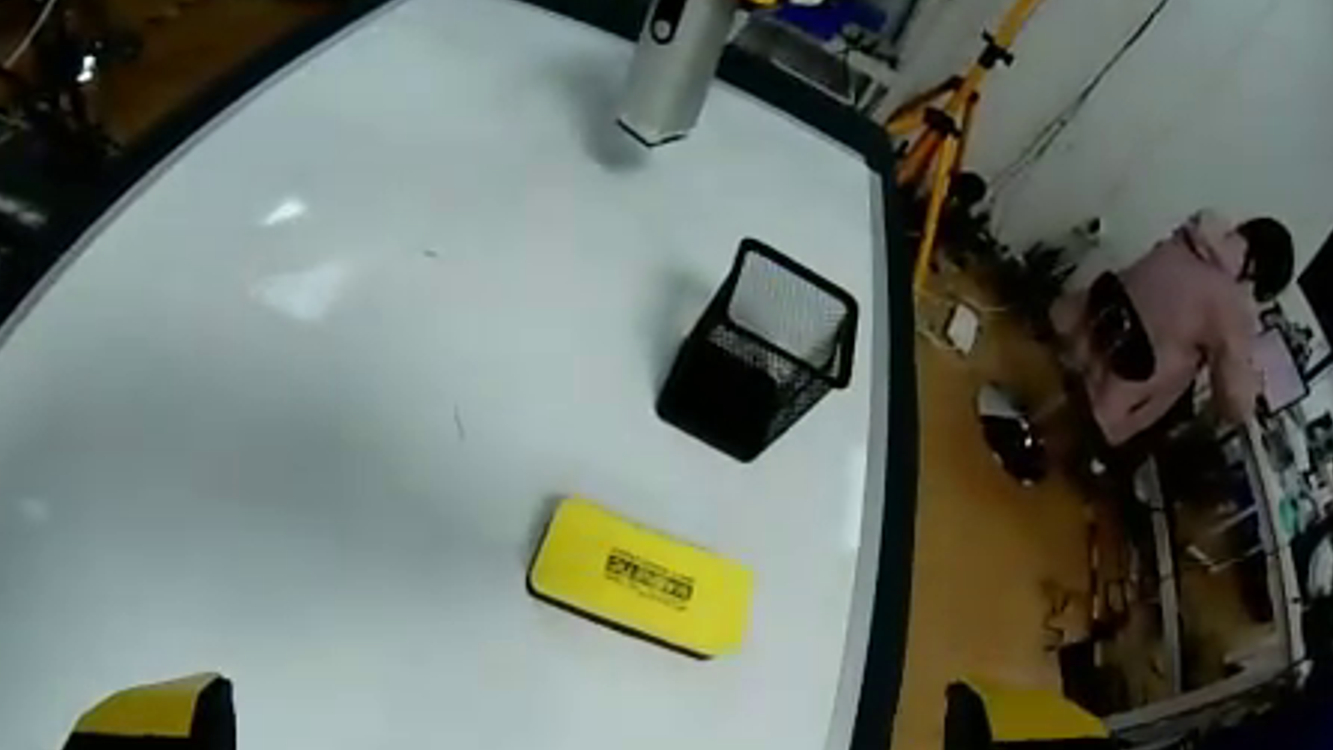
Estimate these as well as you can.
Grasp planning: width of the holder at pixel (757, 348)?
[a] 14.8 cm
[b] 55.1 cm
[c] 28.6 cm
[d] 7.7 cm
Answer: d
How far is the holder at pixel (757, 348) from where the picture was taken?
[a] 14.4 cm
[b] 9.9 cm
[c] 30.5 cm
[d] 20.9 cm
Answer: c
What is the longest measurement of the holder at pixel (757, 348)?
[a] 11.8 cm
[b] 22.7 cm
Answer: a
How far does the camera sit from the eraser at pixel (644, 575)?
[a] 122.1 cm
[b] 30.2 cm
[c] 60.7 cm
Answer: b
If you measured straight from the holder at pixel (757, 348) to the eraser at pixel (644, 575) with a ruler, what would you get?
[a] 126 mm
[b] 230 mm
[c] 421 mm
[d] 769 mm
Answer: a
